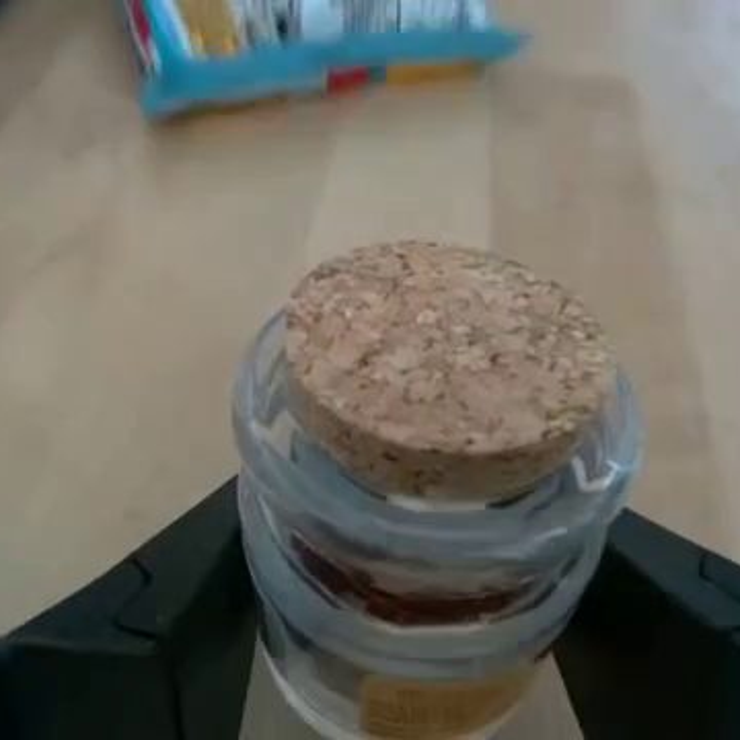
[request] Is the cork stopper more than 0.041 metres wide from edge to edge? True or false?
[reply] false
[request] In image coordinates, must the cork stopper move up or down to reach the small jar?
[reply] down
